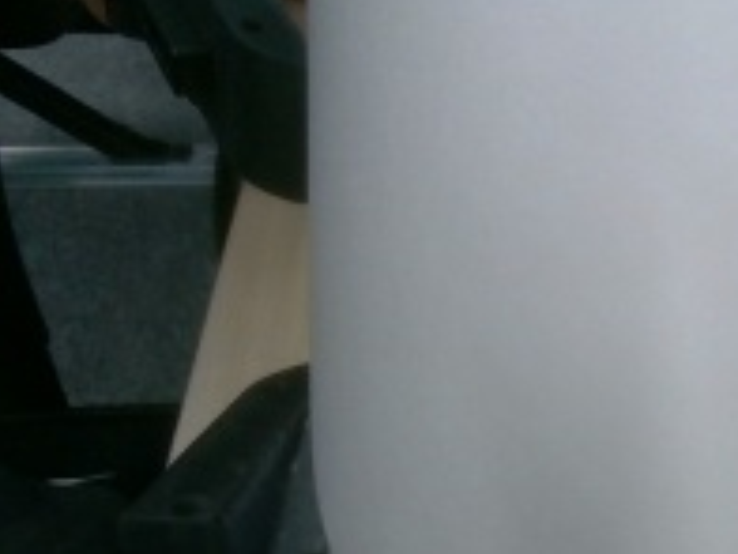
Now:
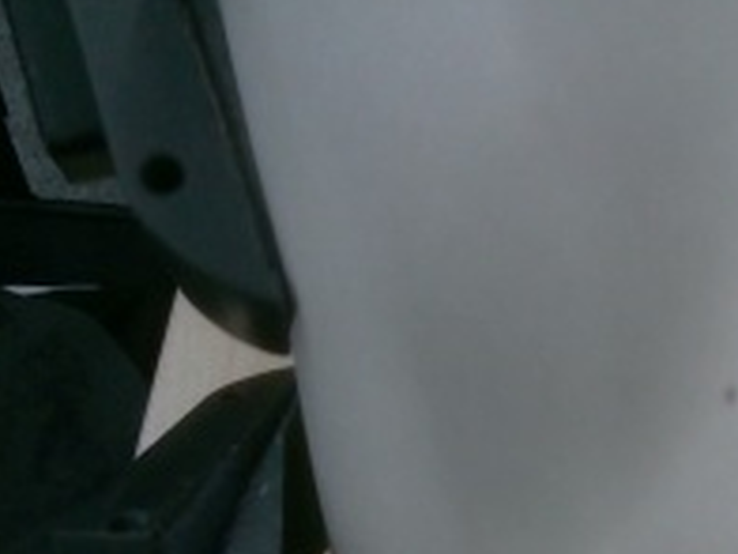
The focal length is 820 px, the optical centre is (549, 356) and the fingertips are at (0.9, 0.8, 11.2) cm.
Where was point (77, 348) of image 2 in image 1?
[106, 518]
